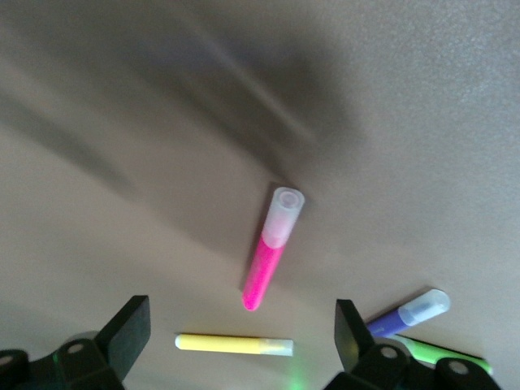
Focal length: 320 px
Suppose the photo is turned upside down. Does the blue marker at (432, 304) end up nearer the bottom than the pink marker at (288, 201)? No
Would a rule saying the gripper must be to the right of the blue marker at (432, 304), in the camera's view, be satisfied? No
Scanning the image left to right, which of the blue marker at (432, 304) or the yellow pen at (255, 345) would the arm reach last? The blue marker
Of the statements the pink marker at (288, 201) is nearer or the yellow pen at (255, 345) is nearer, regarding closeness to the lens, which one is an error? The yellow pen is nearer
